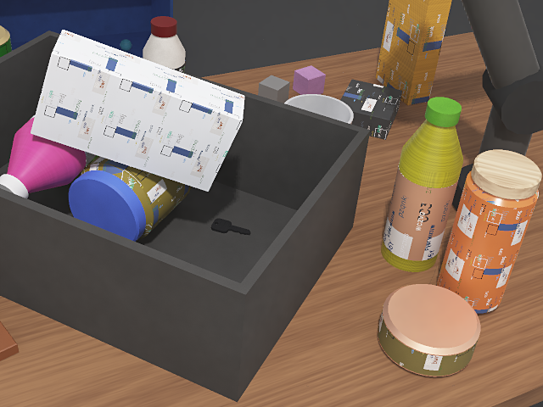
From the lens, the block @ <309, 80> is about 100.5cm away.
The z-distance from the camera to the key @ <227, 226> is 78.9cm.
Looking through the camera, the bottle @ <424, 189> is about 70.4cm away.
